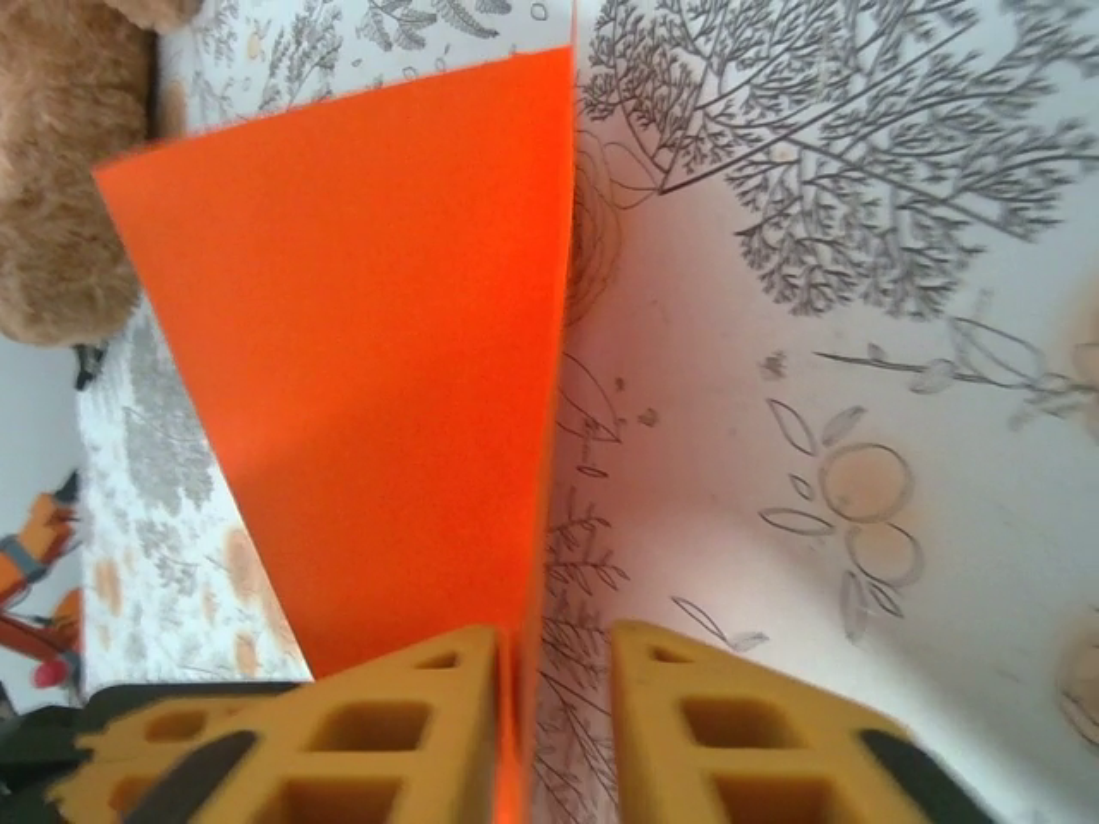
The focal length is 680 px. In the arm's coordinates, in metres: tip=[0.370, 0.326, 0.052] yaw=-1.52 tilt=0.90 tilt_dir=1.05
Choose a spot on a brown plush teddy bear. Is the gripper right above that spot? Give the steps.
Brown plush teddy bear: pixel (74, 55)
Where the gripper would land: (702, 603)
Gap right in the image ≈ -0.288 m
Gap up in the image ≈ 0.186 m
Image right, in the arm's axes = (cos(yaw), sin(yaw)) = (cos(-1.52), sin(-1.52)) = (0.051, -0.999)
Image up, in the arm's axes = (-sin(yaw), cos(yaw)) = (0.999, 0.051)
Move = gap right × image right + gap up × image up = -0.288 × (0.051, -0.999) + 0.186 × (0.999, 0.051) = (0.171, 0.297) m
Goal = tip + move = (0.370, 0.326) + (0.171, 0.297) = (0.541, 0.623) m
Length of the move = √(0.171² + 0.297²) = 0.343 m
Lined up (within 0.02 m)? 0.343 ≥ 0.02, so no
